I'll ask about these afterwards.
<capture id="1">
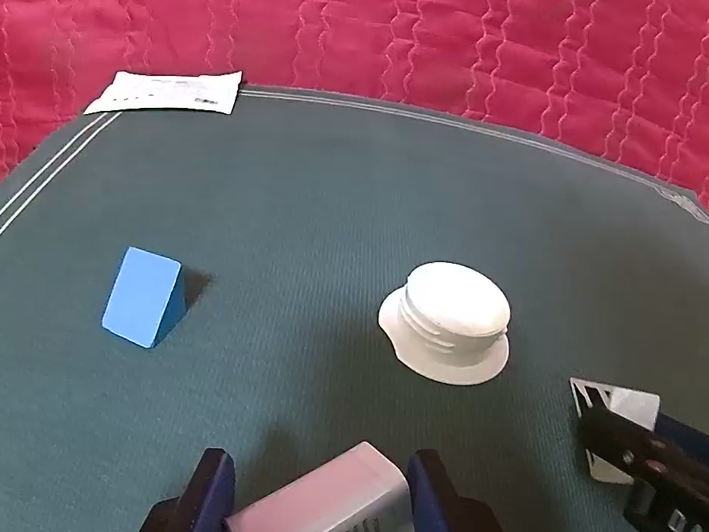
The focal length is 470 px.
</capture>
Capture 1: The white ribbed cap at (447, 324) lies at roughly 18.8 cm from the camera.
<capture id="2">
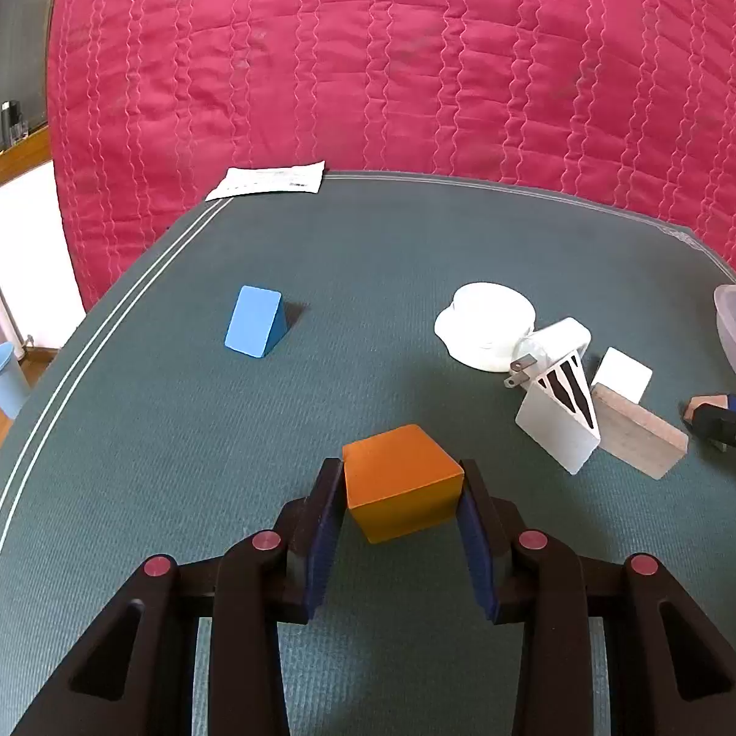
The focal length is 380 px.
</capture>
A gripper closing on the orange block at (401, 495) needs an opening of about 3.2 cm.
